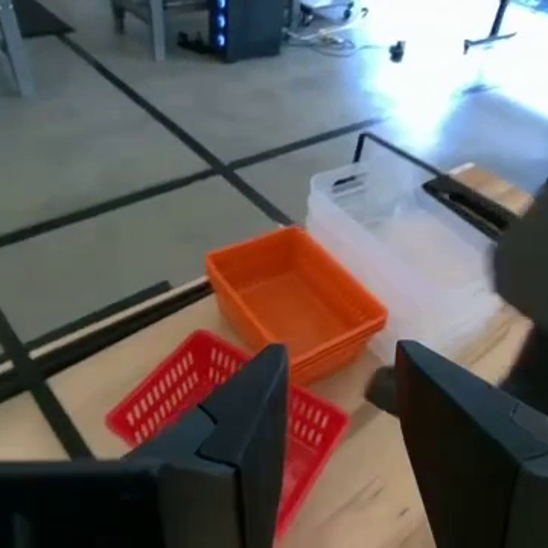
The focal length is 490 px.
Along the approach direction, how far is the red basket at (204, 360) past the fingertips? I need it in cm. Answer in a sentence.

For the fingertips to be even with the red basket at (204, 360), the arm must advance 30 cm.

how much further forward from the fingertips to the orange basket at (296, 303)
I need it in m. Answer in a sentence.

The forward distance from the fingertips along the approach axis to the orange basket at (296, 303) is 0.39 m.

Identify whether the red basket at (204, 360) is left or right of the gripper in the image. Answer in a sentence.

To line up with the red basket at (204, 360), the gripper must shift left.

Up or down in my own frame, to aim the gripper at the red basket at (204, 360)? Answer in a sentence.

In the gripper's own frame, pointing straight at the red basket at (204, 360) requires the gripper to move down.

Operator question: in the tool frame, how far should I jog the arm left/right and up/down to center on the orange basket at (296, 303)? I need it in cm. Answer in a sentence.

In the gripper's own frame, pointing the fingers straight at the orange basket at (296, 303) calls for a shift of 1 cm to the left and 15 cm down.

